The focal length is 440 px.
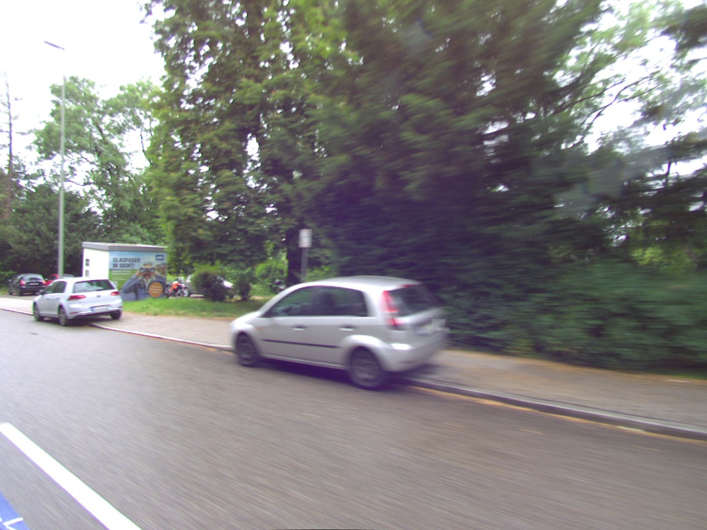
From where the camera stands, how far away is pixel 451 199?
8.11m

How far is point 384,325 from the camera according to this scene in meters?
5.78

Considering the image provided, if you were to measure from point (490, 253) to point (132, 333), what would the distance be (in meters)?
9.81

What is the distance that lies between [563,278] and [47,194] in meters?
40.5

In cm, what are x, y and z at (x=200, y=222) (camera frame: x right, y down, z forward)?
(-547, -148, 1544)

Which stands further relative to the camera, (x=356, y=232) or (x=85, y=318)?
(x=85, y=318)

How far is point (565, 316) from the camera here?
7264 millimetres

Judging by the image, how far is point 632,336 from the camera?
644 cm

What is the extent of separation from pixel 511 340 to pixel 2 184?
48264mm

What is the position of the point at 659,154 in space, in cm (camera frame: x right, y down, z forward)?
(440, -156, 664)

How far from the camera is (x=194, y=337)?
36.0 ft

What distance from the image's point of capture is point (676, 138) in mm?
7256

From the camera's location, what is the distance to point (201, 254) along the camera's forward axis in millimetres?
15755

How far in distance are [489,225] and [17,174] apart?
4820cm

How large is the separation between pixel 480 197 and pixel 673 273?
10.4ft

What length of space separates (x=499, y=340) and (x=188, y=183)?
1230 cm

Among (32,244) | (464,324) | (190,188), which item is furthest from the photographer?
(32,244)

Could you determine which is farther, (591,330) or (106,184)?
(106,184)

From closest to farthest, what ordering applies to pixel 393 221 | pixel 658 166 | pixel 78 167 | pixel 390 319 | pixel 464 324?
1. pixel 390 319
2. pixel 658 166
3. pixel 464 324
4. pixel 393 221
5. pixel 78 167

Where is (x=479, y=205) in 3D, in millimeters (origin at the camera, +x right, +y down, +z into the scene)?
(2190, -1022, 7853)

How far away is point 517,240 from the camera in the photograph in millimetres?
7605

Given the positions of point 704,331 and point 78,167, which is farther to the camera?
point 78,167

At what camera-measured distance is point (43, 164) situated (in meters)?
35.9
